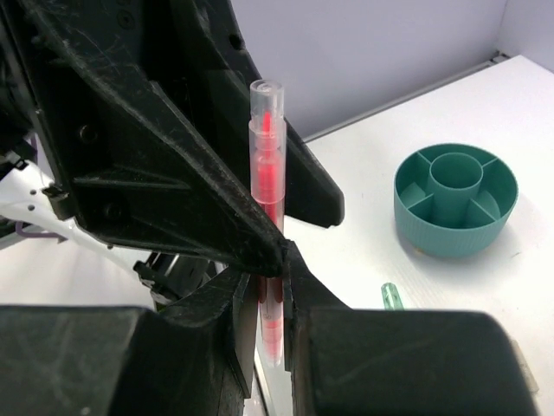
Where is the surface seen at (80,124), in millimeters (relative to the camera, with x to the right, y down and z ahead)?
(-69, -27, 114)

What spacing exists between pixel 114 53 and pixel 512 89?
75.7cm

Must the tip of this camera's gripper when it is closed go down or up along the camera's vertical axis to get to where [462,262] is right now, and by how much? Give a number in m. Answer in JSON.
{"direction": "down", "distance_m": 0.060}

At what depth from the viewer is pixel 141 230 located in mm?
124

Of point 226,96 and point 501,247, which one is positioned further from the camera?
point 501,247

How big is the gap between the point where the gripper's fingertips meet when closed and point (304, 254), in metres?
0.400

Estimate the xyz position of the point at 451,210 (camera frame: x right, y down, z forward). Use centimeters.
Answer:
(21.8, 0.6, 44.1)

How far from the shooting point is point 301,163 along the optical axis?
0.389 ft

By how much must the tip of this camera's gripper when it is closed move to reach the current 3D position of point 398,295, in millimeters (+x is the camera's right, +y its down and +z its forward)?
(162, 104, 314)

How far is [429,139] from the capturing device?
62.3 cm

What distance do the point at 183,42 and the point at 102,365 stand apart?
128 mm

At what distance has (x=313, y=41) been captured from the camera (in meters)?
0.611

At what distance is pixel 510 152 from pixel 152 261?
1.911 ft

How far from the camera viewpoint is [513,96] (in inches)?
25.07

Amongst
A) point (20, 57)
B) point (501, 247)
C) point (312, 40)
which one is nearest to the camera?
point (20, 57)

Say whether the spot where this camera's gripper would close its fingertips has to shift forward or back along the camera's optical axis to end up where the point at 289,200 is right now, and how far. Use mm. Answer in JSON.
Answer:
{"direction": "back", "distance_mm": 22}

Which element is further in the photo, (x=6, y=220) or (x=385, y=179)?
(x=6, y=220)

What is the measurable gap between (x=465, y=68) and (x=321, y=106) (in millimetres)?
353

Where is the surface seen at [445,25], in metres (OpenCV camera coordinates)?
(0.324, -0.362, 0.676)

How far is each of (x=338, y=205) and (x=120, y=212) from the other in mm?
82

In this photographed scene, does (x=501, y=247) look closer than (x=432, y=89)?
Yes

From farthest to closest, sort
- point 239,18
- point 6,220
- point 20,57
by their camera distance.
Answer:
point 6,220
point 239,18
point 20,57

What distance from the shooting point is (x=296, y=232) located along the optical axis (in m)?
0.571

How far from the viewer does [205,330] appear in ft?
0.136

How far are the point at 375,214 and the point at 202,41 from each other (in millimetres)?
472

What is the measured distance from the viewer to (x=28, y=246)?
2.317 feet

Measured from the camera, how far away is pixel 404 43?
67.4 centimetres
